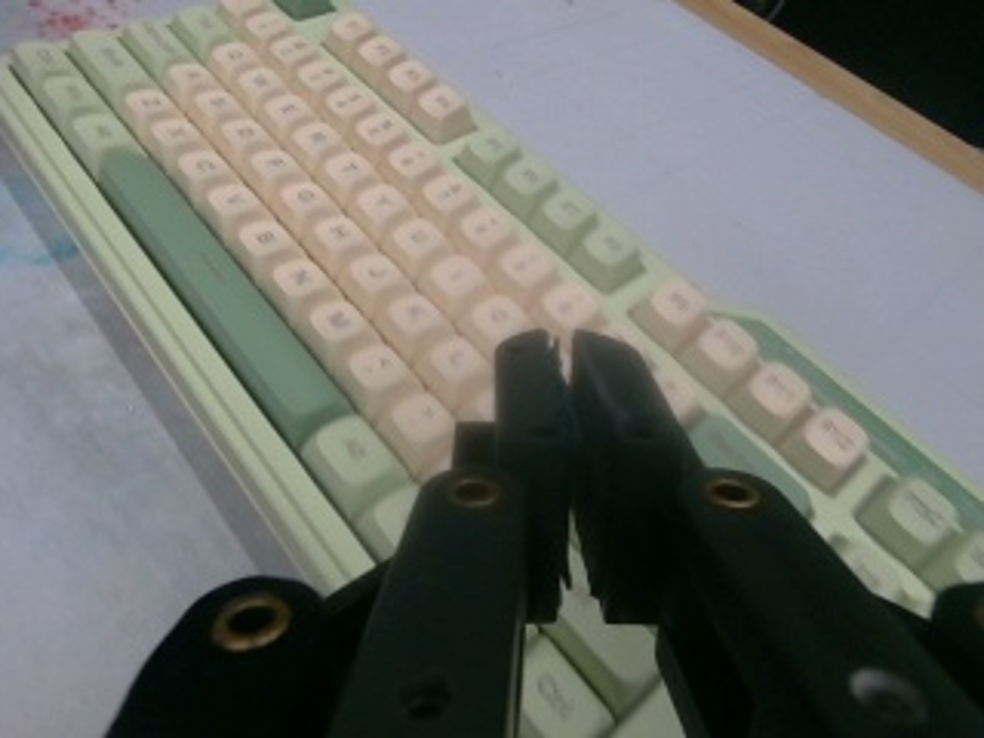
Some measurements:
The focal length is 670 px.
To grasp the long sage-green space bar at (302,401), what opening width is needed? Reply in plain English.
Answer: I'd say 0.6 inches.
Estimate the camera's range to the Ctrl key at (576,705). Reply in plain English.
Answer: 5.3 inches from the camera.
Which is further off, the long sage-green space bar at (302,401) or the keyboard at (327,232)? Reply in plain English.
Answer: The keyboard, it's more distant.
